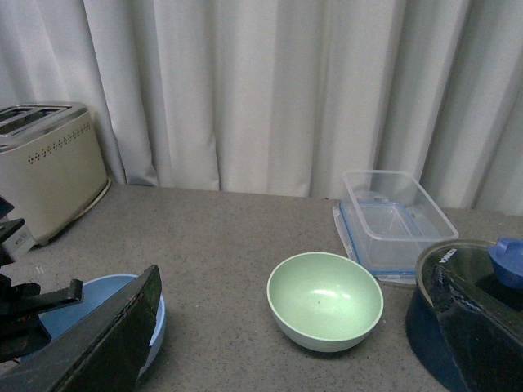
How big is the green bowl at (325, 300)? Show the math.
Actual size ≈ 13.0 cm
Opposite edges: (269, 302), (382, 302)
Size in pixels = 382 - 269 = 113 px
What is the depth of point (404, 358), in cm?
37.0
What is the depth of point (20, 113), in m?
0.584
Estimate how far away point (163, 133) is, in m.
0.661
